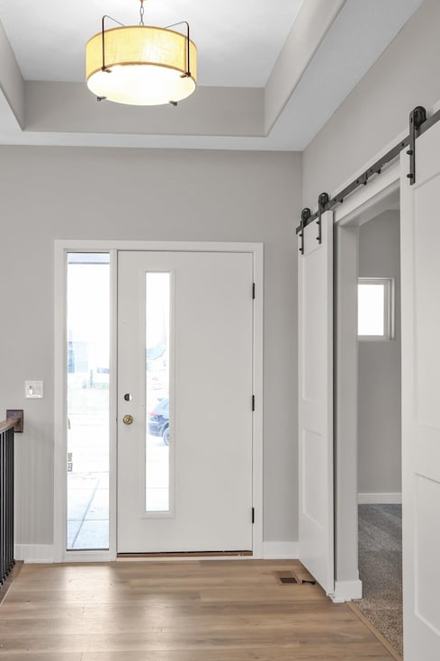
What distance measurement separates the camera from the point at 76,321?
565 centimetres

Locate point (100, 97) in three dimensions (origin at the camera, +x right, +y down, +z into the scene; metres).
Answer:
(-0.52, -1.02, 3.12)

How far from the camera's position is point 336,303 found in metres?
3.86

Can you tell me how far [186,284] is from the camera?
183 inches

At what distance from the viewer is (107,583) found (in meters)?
4.04

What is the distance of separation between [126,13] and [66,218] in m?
1.51

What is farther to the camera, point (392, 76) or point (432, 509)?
point (392, 76)

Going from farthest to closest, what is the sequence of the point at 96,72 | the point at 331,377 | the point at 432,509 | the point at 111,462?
the point at 111,462
the point at 331,377
the point at 96,72
the point at 432,509

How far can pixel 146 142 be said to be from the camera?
4.46 meters

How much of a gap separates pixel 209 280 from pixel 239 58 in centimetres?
139

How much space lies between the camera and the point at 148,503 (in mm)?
4564

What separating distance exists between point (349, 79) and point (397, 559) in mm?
2929

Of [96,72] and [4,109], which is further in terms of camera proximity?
[4,109]

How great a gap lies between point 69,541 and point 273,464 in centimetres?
147

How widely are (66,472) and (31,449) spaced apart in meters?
0.27

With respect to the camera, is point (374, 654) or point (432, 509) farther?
point (374, 654)

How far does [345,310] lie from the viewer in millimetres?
3844

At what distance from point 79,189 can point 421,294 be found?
276cm

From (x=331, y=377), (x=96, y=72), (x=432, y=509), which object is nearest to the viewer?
(x=432, y=509)

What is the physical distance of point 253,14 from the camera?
11.1ft

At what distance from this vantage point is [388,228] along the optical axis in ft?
20.9

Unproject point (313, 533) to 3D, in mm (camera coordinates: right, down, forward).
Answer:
(550, 1193, 4087)

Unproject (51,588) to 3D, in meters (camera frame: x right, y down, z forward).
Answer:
(-0.96, 1.46, 3.94)
